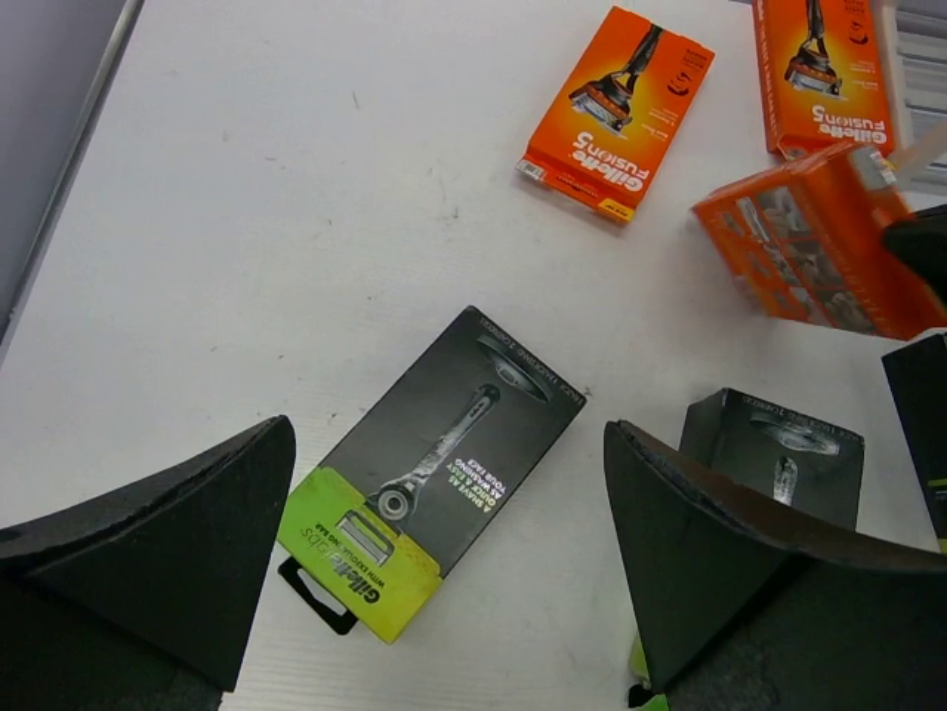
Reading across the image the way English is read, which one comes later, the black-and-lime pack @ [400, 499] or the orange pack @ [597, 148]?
the orange pack
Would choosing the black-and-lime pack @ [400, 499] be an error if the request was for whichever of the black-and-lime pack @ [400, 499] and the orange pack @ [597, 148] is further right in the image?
yes
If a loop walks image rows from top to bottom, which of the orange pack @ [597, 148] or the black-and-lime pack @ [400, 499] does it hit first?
the orange pack
